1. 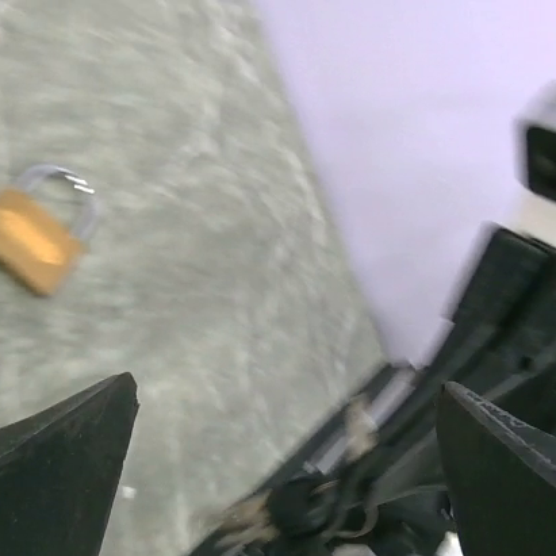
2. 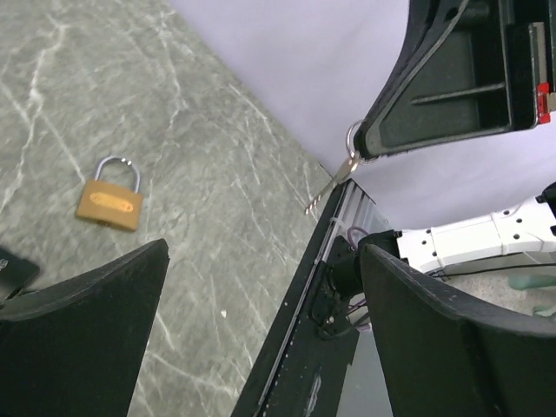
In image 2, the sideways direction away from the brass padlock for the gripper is right.
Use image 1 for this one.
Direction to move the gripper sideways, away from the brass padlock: right.
